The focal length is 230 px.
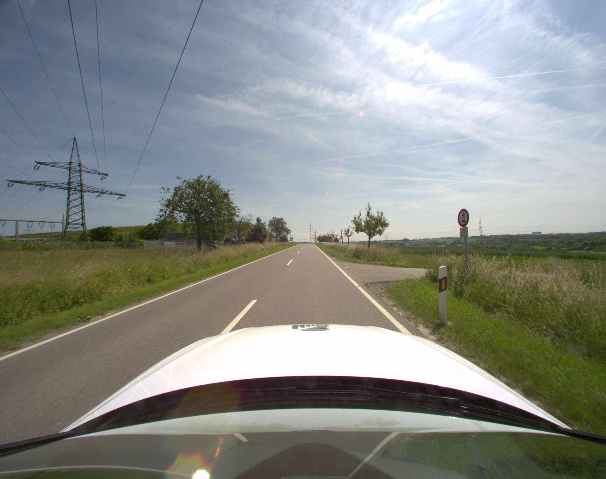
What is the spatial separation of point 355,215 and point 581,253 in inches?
1810

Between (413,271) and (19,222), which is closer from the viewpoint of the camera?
(413,271)

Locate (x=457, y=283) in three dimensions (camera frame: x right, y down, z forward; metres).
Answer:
(4.48, 1.34, 6.75)

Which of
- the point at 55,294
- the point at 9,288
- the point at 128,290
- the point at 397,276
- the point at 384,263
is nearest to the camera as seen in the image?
the point at 9,288

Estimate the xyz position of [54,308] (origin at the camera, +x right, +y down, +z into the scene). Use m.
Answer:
(-6.42, 1.75, 5.76)

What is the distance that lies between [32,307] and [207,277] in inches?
224

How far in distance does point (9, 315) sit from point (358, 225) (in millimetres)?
19565

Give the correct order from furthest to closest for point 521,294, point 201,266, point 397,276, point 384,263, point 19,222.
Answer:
1. point 19,222
2. point 384,263
3. point 201,266
4. point 397,276
5. point 521,294

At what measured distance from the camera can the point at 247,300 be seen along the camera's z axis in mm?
5909

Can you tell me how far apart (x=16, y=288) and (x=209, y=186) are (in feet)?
42.0

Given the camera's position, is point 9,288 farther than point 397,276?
No

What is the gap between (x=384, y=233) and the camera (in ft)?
70.2

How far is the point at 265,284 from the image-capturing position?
7938 mm

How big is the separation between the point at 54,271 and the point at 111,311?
137 inches

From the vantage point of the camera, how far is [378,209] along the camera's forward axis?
1962 cm

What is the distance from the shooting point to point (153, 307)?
562 cm

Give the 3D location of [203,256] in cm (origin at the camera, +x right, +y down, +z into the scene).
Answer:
(-640, 111, 1402)

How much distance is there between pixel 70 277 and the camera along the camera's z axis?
6.54 m

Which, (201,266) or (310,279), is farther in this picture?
(201,266)

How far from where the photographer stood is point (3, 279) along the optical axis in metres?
5.20

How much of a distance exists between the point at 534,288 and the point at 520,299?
0.45m

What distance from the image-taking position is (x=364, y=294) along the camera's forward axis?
6.30 meters

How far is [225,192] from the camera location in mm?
17610
